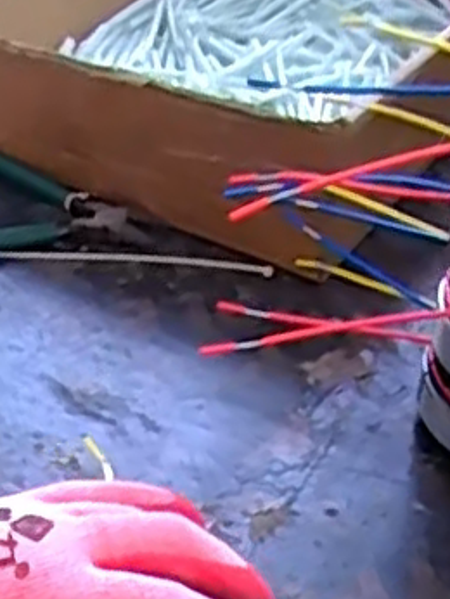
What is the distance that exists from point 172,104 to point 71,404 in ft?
0.50

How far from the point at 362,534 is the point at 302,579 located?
3.6 cm

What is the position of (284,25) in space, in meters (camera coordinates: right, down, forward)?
(0.040, -0.186, 0.714)

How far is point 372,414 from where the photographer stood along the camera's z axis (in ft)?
1.51

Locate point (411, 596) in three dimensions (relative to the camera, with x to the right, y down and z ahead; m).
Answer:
(0.071, 0.113, 0.383)

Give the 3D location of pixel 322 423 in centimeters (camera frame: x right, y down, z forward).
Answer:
(4.4, 5.5, 45.3)

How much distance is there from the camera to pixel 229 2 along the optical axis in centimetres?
74.4

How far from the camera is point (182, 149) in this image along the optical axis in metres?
0.52

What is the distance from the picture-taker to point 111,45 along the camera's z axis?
66.1 centimetres

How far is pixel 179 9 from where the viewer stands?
0.69 m

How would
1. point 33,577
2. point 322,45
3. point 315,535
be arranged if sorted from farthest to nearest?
1. point 322,45
2. point 315,535
3. point 33,577

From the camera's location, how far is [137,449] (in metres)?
0.44

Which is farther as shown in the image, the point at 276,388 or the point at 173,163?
the point at 173,163

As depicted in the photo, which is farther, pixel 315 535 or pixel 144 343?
pixel 144 343

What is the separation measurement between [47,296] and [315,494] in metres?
0.18

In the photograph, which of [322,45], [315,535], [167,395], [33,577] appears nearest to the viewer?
[33,577]

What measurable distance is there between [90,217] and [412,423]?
0.21m

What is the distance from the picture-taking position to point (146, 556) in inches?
11.99

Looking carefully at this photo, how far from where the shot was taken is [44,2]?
610mm

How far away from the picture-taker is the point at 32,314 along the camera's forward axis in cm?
50.5

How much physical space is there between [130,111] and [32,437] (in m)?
0.17

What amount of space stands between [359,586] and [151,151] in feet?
0.81
